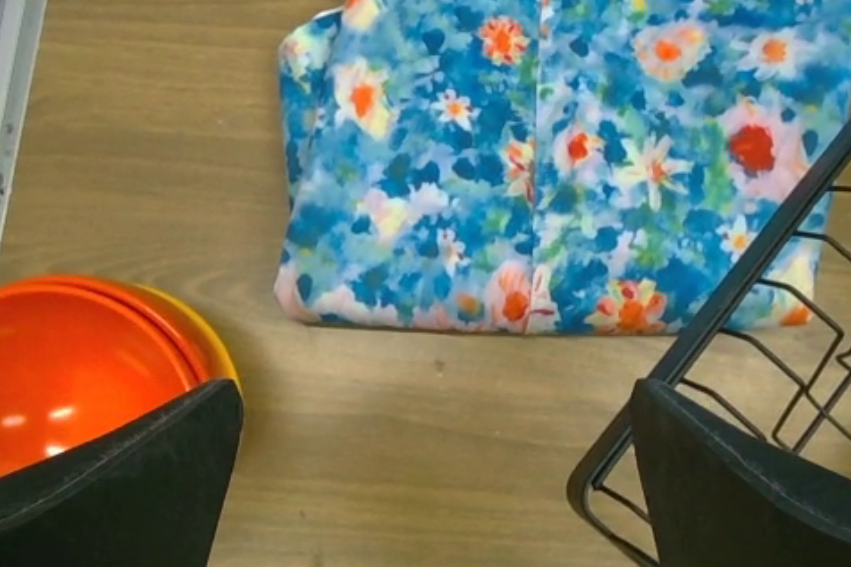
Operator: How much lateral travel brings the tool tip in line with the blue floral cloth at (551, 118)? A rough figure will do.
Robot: Right by 5cm
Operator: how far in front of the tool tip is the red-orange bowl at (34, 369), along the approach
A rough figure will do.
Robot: Approximately 6cm
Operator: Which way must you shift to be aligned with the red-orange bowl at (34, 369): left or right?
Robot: Left
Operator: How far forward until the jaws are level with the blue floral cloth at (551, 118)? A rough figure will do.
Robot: Approximately 20cm
